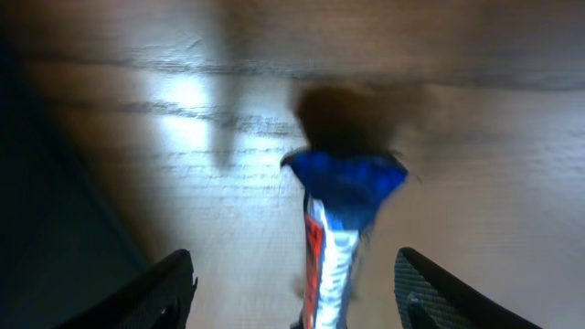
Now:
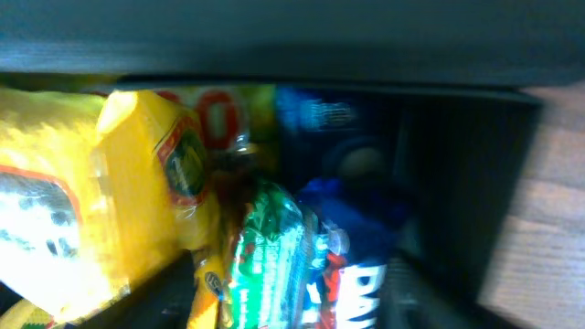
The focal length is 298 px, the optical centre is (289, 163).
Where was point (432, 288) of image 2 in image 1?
on the gripper
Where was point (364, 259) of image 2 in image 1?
moved
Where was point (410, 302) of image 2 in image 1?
on the gripper
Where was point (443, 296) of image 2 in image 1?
on the gripper
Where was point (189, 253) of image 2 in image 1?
on the gripper
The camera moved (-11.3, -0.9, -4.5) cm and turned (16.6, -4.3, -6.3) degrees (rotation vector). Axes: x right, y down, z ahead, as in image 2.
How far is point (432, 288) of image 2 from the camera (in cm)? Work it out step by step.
Same point in image 1: it moves with the camera, so can't triangulate
Depth: about 6.9 cm
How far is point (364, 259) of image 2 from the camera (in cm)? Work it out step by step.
Same point in image 1: it moved, so can't triangulate
Depth: about 8.8 cm
